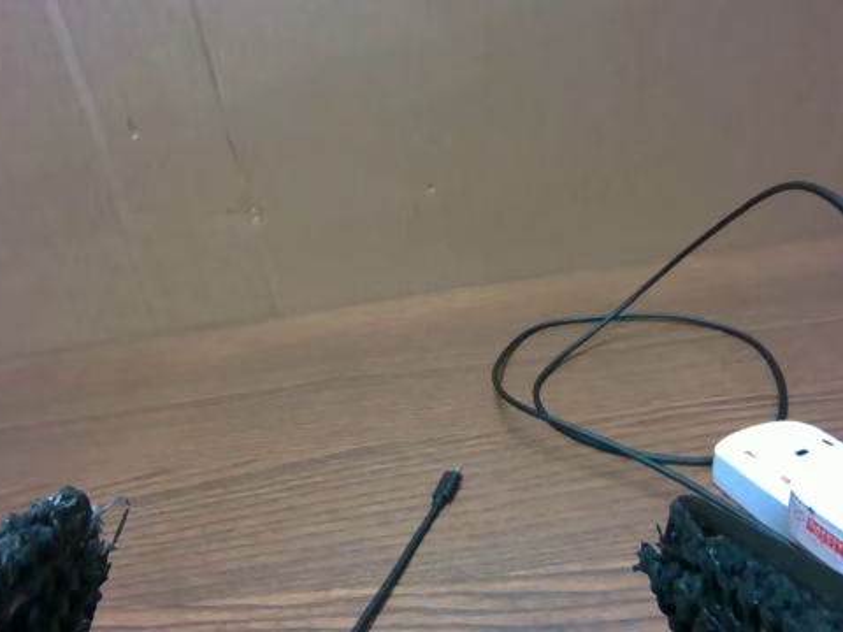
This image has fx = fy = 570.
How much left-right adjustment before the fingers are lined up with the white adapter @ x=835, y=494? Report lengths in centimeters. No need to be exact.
right 19

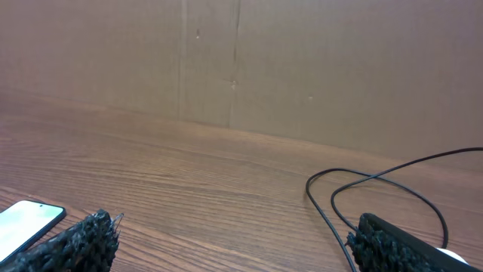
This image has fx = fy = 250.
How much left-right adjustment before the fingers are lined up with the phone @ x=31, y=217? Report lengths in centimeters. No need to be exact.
left 27

